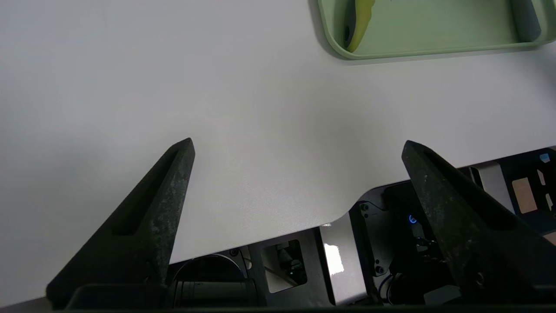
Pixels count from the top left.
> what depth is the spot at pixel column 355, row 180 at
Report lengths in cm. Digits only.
29.9
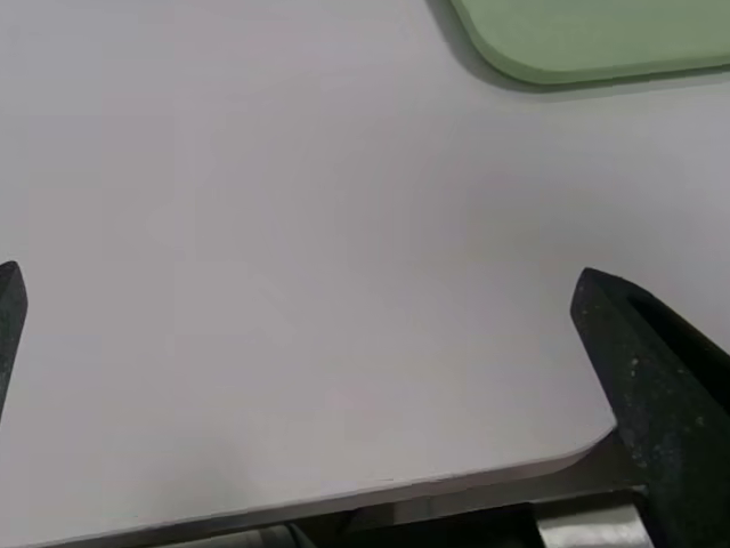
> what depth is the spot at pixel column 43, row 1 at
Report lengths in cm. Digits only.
36.9
